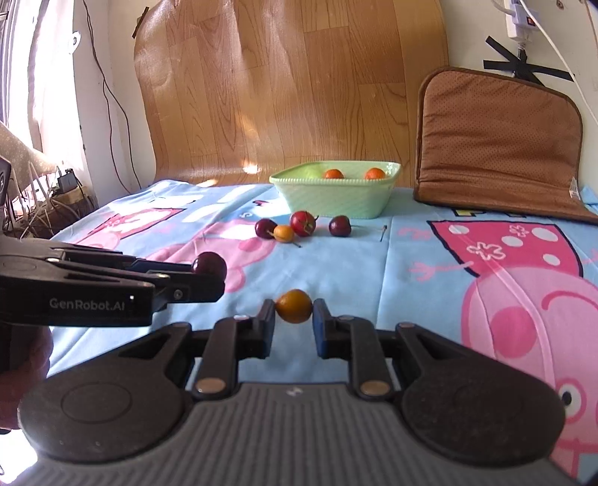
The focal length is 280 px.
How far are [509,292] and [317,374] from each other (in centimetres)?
17.0

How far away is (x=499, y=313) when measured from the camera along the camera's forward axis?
16.0 cm

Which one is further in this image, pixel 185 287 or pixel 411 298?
pixel 411 298

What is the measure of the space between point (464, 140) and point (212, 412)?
21.54 inches

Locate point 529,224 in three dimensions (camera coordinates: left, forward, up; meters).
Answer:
(-0.322, 0.274, 0.021)

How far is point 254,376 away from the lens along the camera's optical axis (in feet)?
0.51

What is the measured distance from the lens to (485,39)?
0.32 metres

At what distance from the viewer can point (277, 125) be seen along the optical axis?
56.2 centimetres

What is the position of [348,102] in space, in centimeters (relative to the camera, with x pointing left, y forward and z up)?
(-11.0, 48.5, 26.6)

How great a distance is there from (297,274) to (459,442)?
21.7cm

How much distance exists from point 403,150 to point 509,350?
45.0 centimetres

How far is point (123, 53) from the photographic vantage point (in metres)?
0.60

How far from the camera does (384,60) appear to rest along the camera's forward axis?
40.9 centimetres

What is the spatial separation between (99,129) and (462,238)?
37.10 inches

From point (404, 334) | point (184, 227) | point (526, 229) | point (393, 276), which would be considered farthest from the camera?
point (184, 227)

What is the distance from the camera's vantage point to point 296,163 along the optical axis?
59.5 cm

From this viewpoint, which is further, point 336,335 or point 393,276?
point 393,276

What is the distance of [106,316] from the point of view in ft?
0.30

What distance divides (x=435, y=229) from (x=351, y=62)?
349mm

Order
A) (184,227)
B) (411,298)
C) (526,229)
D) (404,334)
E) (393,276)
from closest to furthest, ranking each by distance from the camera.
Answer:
1. (404,334)
2. (411,298)
3. (393,276)
4. (526,229)
5. (184,227)

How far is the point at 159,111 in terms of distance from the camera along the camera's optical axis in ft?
2.14

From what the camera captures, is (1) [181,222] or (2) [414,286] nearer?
(2) [414,286]

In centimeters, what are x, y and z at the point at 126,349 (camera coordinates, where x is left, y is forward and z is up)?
(4.8, 6.6, -3.2)
